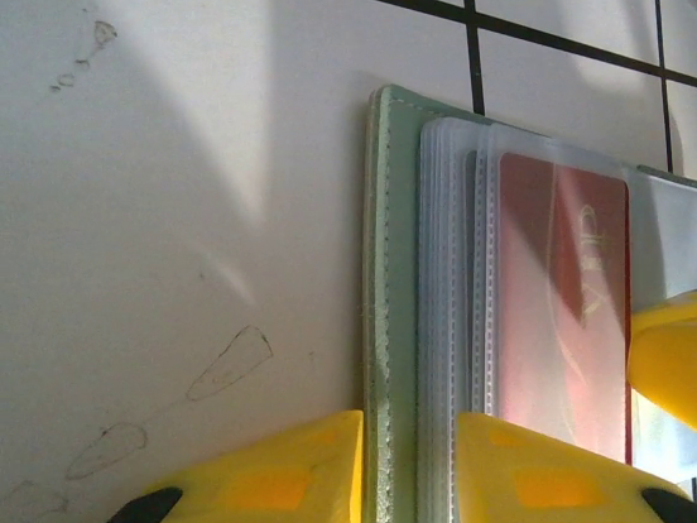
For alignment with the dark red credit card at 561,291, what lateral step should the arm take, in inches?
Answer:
Right by 1.4 inches
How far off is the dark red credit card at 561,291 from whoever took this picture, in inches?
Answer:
Approx. 4.4 inches
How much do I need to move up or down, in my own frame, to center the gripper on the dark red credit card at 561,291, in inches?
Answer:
Up by 0.6 inches
